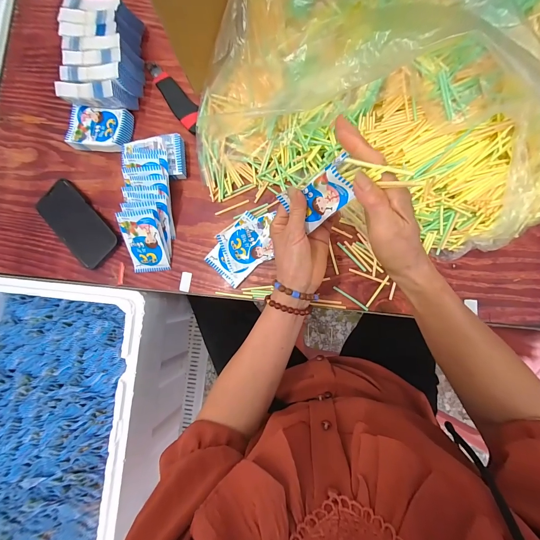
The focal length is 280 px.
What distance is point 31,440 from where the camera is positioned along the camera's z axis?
593 mm

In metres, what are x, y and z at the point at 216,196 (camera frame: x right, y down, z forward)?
(-0.089, -0.123, 0.472)

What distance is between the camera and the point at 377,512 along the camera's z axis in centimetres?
19.6

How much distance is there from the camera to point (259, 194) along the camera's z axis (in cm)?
46.4

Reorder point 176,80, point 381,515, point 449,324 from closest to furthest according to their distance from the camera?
point 381,515, point 449,324, point 176,80

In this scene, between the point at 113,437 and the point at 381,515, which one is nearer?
the point at 381,515

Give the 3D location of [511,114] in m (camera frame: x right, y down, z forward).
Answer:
(0.291, -0.187, 0.340)

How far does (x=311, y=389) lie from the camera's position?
42.1 cm

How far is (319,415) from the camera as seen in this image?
0.321 metres

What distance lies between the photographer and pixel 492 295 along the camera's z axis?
16.08 inches

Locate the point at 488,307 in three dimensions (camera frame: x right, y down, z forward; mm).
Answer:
(316, 54, 407)

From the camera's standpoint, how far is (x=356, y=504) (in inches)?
8.05

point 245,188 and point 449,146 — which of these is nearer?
point 449,146

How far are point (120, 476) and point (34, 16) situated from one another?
0.873m

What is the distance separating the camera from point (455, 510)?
0.181 metres

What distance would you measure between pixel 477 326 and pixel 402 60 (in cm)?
28.3

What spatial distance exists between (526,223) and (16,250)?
33.30 inches

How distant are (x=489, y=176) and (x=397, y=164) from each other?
117mm

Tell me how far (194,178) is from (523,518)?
21.35 inches

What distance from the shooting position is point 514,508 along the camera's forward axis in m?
0.201

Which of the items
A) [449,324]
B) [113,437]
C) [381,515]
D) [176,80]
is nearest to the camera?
[381,515]

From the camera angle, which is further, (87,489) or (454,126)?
(87,489)

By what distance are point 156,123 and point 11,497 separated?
81.0 cm
